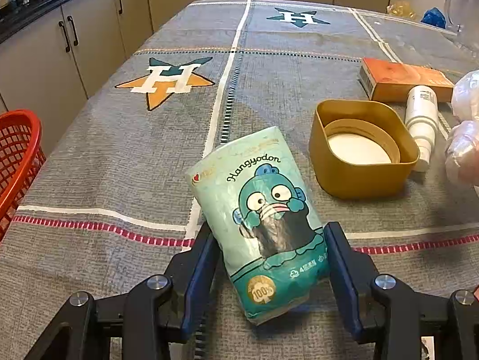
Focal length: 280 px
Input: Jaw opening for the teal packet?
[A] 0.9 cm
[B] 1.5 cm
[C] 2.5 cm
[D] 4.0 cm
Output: [D]
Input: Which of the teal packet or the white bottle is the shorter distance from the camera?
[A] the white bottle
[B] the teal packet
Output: [B]
